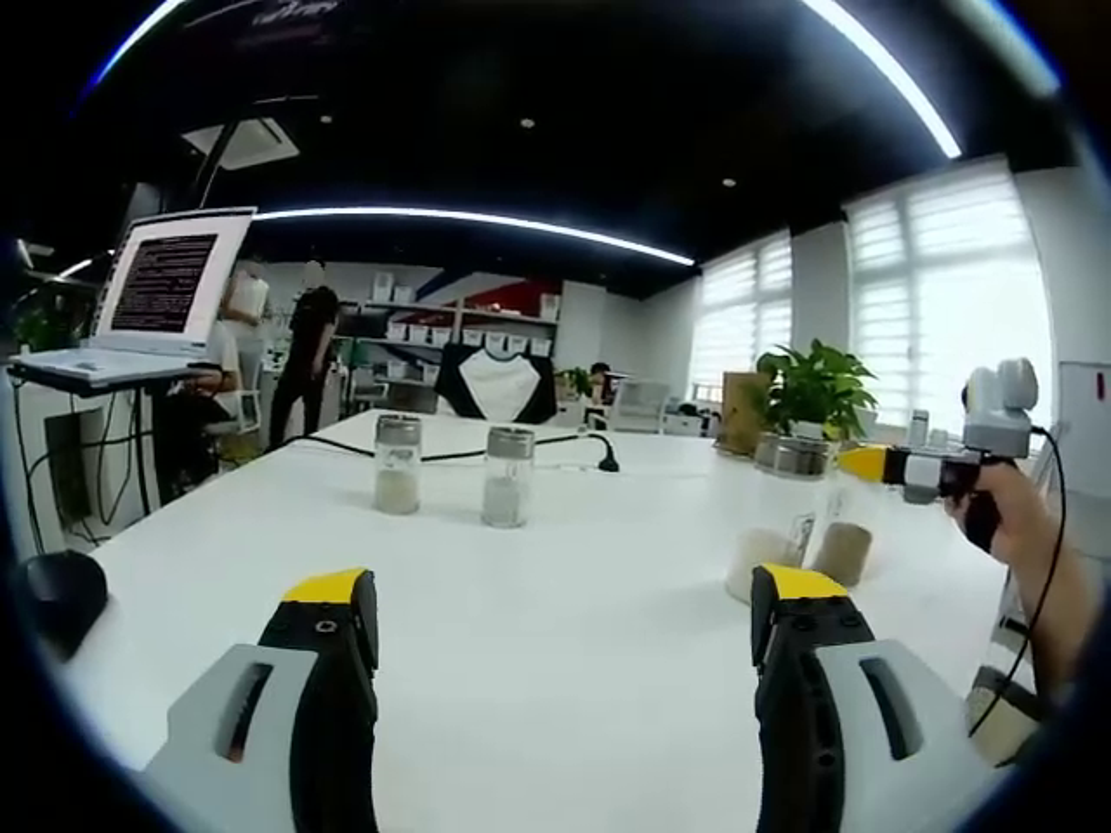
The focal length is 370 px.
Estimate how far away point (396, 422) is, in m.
0.303
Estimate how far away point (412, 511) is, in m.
0.311
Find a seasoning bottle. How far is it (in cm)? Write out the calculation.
Pixel: (511, 446)
Endpoints: (486, 475), (529, 479)
Span in the image = sqrt((529 - 486)^2 + (479 - 475)^2) = 43 px
Actual span ≈ 3.9 cm
Distance from the camera = focal length * actual span / span in the image = 370 * 3.9 / 43 = 33.6 cm
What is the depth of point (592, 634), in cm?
17.7
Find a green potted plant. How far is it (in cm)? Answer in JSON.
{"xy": [816, 394], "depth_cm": 77.8}
